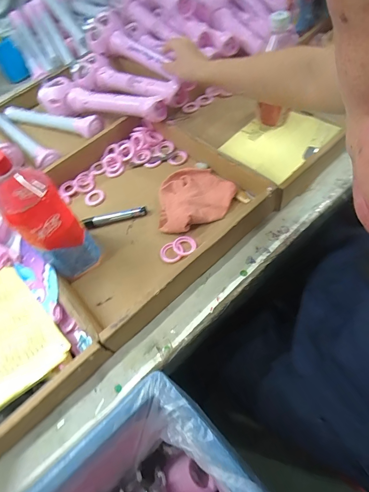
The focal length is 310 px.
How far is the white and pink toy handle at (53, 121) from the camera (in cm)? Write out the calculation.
Edge pixels: (6, 116), (103, 126)
Real size ≈ 23.2 cm
Size in pixels = √((103 − 6)² + (126 − 116)²) = 98 px
Depth = focal length × real size ÷ size in pixels = 310 × 23.2 ÷ 98 = 73.4 cm
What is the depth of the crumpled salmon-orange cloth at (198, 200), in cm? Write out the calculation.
Edge pixels: (158, 195), (235, 195)
Real size ≈ 13.7 cm
Size in pixels = 235 − 158 = 77 px
Depth = focal length × real size ÷ size in pixels = 310 × 13.7 ÷ 77 = 55.2 cm
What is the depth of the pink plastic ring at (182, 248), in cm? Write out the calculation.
Edge pixels: (173, 246), (197, 246)
Real size ≈ 3.9 cm
Size in pixels = 197 − 173 = 24 px
Depth = focal length × real size ÷ size in pixels = 310 × 3.9 ÷ 24 = 50.4 cm
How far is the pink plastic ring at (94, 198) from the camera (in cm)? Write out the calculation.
Edge pixels: (84, 197), (105, 197)
Real size ≈ 4.0 cm
Size in pixels = 105 − 84 = 21 px
Depth = focal length × real size ÷ size in pixels = 310 × 4.0 ÷ 21 = 59.0 cm
